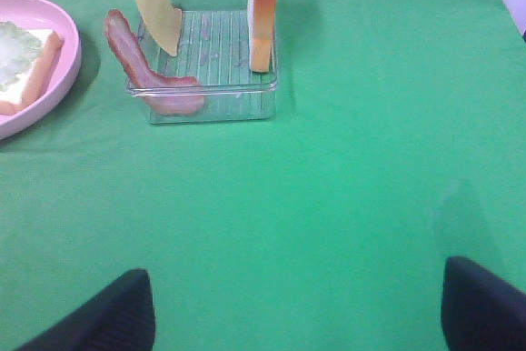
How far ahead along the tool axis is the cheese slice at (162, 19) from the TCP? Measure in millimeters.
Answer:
408 mm
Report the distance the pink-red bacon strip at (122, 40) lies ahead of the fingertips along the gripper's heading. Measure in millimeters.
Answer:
307 mm
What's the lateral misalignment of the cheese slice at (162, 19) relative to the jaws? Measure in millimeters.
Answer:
left by 126 mm
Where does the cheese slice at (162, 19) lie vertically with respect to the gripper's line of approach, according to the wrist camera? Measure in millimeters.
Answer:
up by 55 mm
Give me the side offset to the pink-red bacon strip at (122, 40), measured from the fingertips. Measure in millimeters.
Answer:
left by 137 mm
